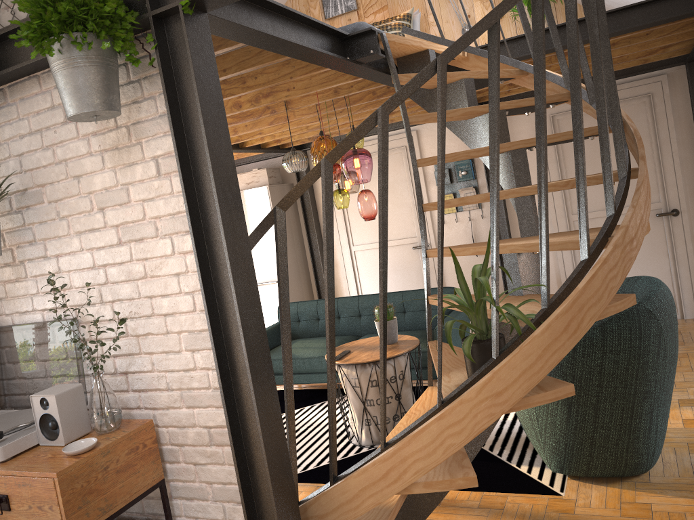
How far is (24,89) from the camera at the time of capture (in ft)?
7.81

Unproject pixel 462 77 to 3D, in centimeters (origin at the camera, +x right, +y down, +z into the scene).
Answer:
(64, -87, 334)

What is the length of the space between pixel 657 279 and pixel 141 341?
2.57 m

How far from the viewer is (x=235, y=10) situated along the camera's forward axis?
7.51 feet

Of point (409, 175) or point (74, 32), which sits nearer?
point (74, 32)

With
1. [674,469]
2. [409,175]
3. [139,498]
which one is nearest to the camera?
[139,498]

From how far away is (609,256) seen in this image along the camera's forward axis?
2139mm

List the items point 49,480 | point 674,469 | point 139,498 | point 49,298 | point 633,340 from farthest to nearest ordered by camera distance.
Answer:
1. point 674,469
2. point 633,340
3. point 49,298
4. point 139,498
5. point 49,480

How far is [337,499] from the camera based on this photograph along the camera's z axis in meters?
2.13

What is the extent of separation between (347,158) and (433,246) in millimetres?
2752

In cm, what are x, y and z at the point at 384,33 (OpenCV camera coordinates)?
(19, -104, 311)

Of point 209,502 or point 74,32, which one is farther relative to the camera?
point 209,502

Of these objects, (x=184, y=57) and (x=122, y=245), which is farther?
(x=122, y=245)

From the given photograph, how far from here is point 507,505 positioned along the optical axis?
3.02 metres

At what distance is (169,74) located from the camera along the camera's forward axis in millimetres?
2001

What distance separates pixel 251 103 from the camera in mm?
4023

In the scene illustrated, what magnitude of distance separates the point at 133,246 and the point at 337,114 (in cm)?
317

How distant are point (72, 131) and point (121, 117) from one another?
0.85 feet

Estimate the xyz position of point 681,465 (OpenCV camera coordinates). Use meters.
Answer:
(1.73, 1.20, 3.11)

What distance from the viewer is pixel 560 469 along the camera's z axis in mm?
3148

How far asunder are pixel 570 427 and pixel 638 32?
248 centimetres

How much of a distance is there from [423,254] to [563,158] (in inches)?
141

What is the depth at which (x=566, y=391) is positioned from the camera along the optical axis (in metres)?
2.07
